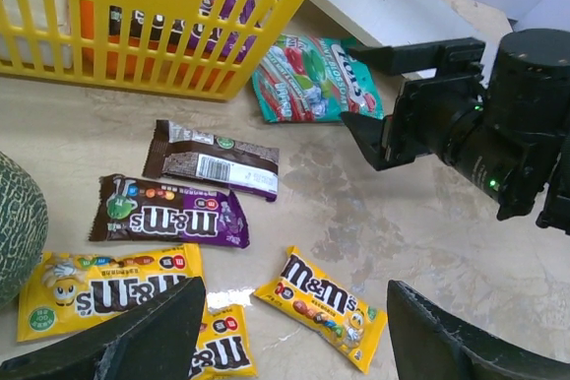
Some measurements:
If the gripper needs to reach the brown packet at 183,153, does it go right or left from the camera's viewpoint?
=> left
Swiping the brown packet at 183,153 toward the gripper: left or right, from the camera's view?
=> right
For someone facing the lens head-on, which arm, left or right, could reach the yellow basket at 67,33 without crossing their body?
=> right
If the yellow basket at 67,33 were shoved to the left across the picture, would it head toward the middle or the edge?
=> the edge
